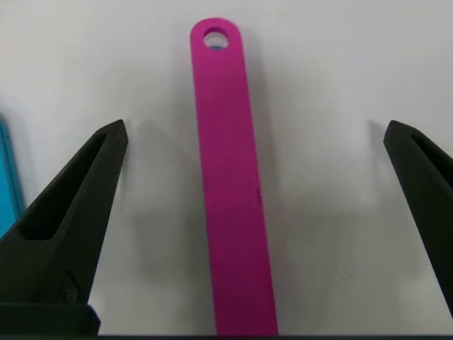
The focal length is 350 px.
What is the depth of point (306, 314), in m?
0.124
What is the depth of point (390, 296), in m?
0.129
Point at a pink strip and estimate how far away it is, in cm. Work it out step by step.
Pixel: (238, 241)
Opposite edges: (202, 181), (258, 175)
Size in the image = sqrt((258 - 202)^2 + (181 - 175)^2) = 56 px
Actual size: about 1.9 cm
Distance from the camera = focal length * actual size / size in the image = 350 * 1.9 / 56 = 11.9 cm
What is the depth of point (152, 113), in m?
0.135
